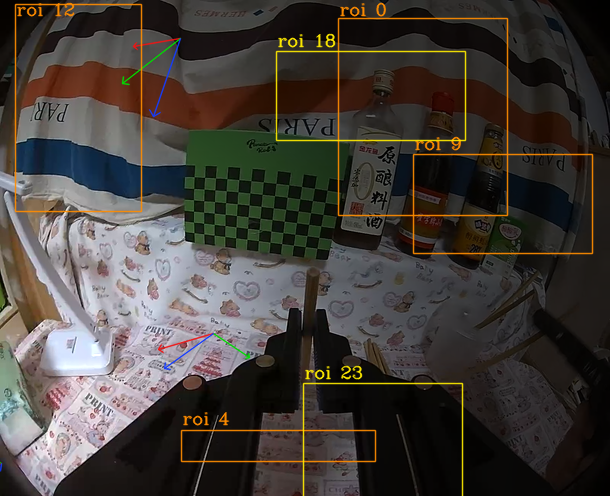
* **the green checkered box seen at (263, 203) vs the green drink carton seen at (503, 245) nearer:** green checkered box
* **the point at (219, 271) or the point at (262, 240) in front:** point at (262, 240)
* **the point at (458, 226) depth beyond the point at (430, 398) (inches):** 10.9
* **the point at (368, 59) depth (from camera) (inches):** 10.8
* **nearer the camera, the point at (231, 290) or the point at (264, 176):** point at (264, 176)
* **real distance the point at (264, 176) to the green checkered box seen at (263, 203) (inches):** 1.1
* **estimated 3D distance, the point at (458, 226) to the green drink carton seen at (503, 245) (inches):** 4.2
